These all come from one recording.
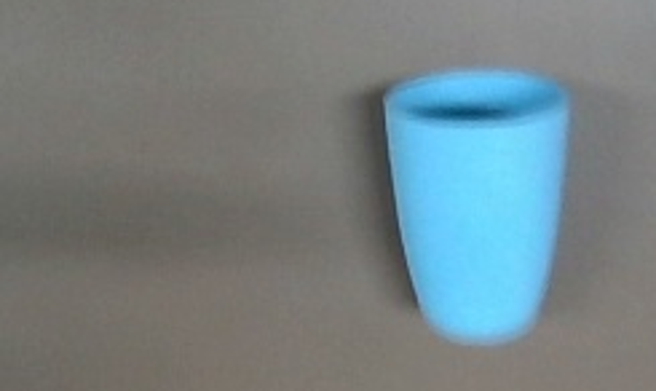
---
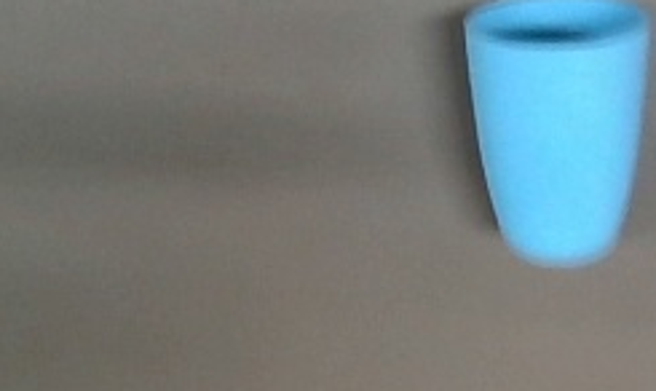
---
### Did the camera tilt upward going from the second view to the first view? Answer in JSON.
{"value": "yes"}

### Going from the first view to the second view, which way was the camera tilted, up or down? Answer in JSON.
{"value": "down"}

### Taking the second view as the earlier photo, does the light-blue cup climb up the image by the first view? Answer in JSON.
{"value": "no"}

